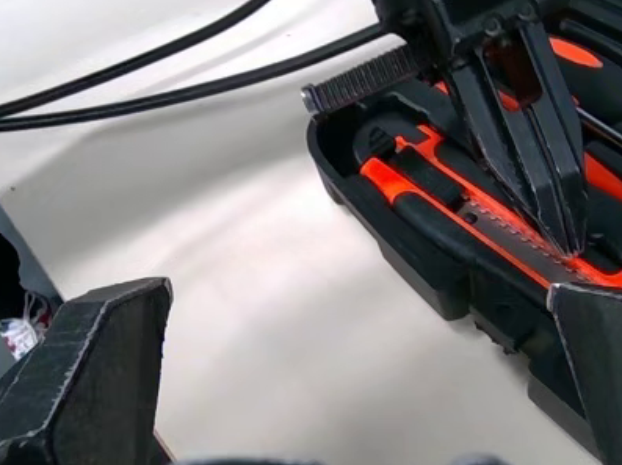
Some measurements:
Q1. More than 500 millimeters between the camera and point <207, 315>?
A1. No.

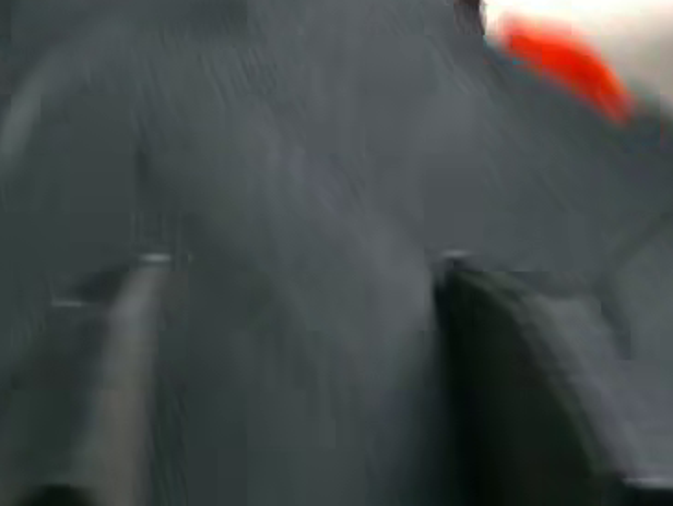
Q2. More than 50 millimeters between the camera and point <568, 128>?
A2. Yes.

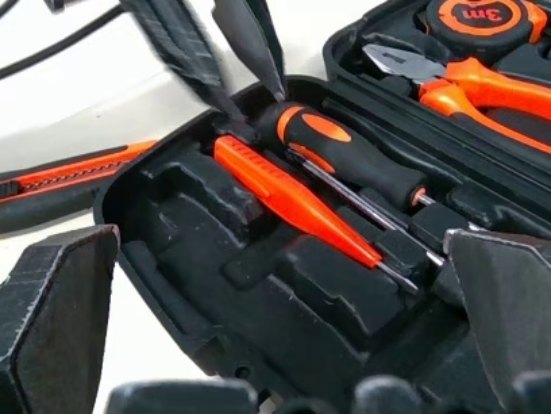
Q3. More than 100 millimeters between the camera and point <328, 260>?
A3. Yes.

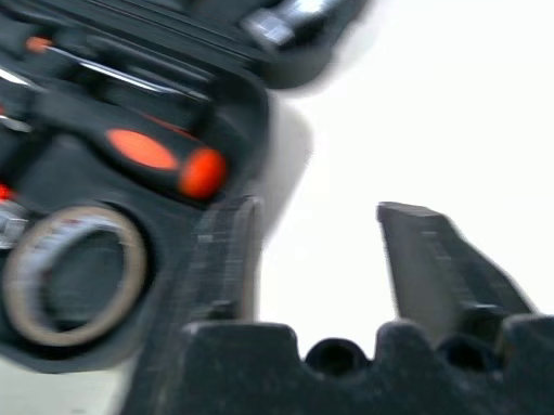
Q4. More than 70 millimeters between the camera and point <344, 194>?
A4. Yes.

